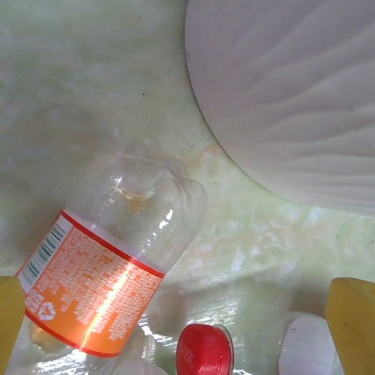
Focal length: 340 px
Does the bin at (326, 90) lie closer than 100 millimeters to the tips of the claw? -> Yes.
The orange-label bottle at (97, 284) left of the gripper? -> Yes.
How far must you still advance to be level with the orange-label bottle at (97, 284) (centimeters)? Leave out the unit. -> 2.6
